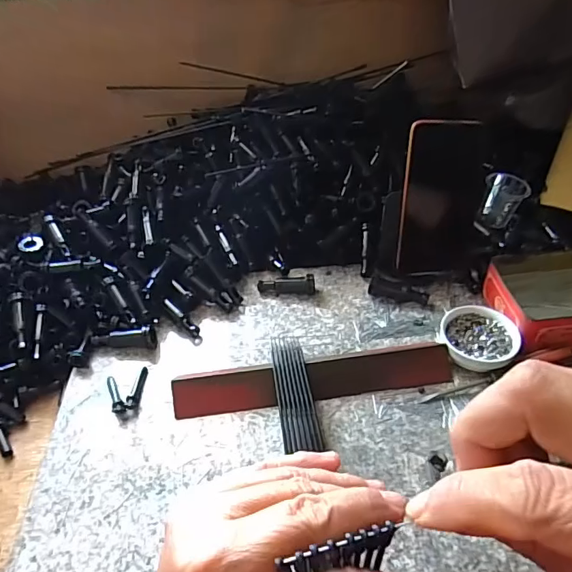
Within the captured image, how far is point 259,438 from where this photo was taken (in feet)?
1.381

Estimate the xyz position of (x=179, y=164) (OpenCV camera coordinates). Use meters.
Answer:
(-0.141, -0.161, 0.636)

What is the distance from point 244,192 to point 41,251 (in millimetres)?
253

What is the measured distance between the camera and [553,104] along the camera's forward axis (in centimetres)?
64.5

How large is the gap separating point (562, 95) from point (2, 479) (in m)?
0.787

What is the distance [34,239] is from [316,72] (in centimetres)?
46.0

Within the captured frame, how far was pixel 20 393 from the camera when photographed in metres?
0.493

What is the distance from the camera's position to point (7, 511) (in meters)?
0.416

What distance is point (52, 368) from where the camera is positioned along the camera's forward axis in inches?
19.66

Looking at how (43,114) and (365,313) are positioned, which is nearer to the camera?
(365,313)

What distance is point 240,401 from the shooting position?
1.475 feet

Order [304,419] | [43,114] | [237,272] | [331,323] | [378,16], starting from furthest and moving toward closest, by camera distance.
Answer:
1. [43,114]
2. [378,16]
3. [237,272]
4. [331,323]
5. [304,419]

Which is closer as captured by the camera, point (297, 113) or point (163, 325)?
point (163, 325)

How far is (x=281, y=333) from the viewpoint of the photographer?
20.54 inches

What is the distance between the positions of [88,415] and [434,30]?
2.213 ft

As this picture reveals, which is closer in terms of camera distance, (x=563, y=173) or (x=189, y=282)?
(x=189, y=282)

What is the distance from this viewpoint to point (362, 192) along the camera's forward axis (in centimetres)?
59.0

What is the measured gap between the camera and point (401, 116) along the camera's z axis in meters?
0.675

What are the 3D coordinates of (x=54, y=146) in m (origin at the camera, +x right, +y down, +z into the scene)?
(-0.417, -0.252, 0.864)

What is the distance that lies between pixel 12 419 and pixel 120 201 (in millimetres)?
272

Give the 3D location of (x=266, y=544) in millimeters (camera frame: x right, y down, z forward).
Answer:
(-6, 86, 160)

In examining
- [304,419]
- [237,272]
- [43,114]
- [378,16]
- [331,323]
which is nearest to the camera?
[304,419]

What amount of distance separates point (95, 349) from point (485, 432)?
1.491 feet
